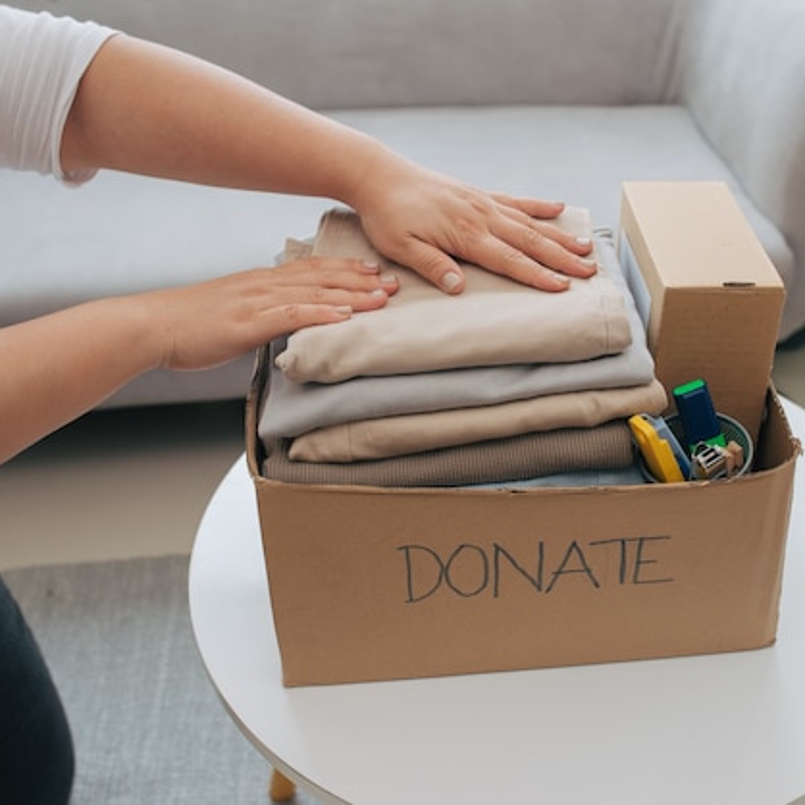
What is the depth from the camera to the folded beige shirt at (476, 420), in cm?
69.4
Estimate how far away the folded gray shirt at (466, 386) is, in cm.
69.9
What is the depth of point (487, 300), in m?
0.709
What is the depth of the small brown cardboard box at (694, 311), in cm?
78.9
